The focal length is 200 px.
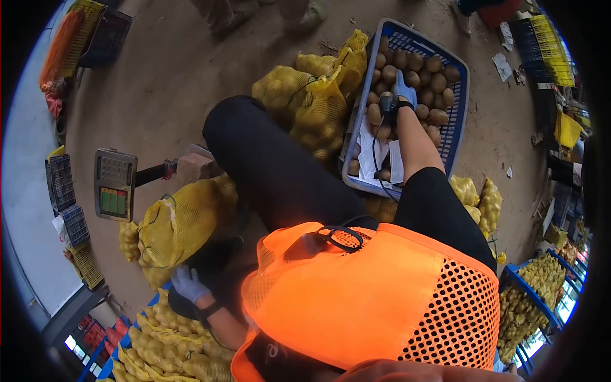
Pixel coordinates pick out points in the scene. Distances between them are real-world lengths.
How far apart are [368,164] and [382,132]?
12.5 centimetres

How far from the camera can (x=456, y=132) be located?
0.449m

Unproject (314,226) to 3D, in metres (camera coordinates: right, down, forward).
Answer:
(0.028, 0.076, 0.349)

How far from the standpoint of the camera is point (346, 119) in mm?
563

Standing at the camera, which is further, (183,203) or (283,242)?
(183,203)

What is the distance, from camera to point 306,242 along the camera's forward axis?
335 mm

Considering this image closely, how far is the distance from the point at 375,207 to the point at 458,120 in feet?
1.436

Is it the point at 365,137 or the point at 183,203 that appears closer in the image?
the point at 183,203

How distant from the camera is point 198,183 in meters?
0.493

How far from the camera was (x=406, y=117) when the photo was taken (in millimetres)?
397

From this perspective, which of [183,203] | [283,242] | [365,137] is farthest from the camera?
[365,137]

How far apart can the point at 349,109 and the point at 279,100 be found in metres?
0.224

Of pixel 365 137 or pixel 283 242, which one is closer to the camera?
pixel 283 242

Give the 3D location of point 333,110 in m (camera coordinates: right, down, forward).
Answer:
(0.105, -0.221, 0.552)

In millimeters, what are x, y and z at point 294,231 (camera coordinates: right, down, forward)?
(-8, 88, 359)

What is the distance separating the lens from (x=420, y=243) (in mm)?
145

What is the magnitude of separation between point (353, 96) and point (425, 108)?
0.259 meters

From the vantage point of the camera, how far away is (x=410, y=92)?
0.451 meters

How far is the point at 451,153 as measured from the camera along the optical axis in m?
0.470

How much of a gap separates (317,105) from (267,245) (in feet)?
1.231

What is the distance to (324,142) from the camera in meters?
0.584

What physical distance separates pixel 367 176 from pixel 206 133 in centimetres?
45.4

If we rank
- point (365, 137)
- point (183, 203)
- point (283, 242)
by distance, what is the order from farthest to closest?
point (365, 137), point (183, 203), point (283, 242)
